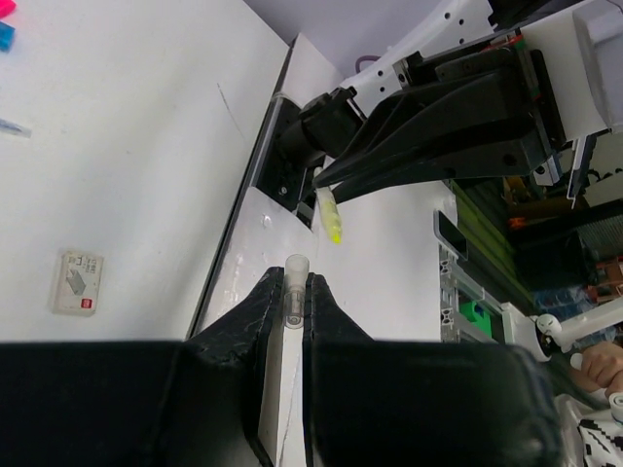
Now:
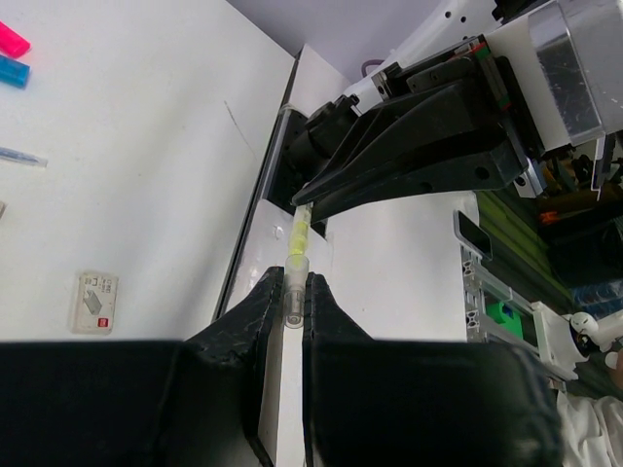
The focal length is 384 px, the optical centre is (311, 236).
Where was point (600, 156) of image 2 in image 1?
[577, 166]
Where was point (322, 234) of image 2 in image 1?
[308, 226]
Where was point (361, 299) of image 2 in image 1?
[343, 292]
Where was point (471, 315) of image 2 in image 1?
[446, 313]
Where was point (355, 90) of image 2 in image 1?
[353, 83]
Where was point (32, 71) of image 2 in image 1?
[17, 34]
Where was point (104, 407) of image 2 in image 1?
on the gripper
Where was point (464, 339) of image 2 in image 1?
[439, 336]
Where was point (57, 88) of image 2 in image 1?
[44, 54]
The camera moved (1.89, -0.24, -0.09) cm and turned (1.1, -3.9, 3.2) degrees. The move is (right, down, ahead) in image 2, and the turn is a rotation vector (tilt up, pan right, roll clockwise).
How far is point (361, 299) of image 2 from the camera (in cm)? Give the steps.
Match in image 1: (343, 292)
Lens distortion: small
Corrected for the turn = (343, 292) rotated by (-1.1, 3.9, -3.2) degrees = (373, 297)
Parallax in x = 373 - 361 = 12 px
Pixels from centre = 373 - 311 = 62 px
Depth = (focal length * move right - pixels from centre * move ahead) / parallax = (384 * 1.89 - 62 * (-0.09)) / 12 = (725.76 - (-5.58)) / 12 = 731.34 / 12 = 60.9 cm
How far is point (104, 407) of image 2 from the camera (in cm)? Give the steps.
Match in image 1: it moves with the camera, so can't triangulate
Estimated depth: about 3.1 cm
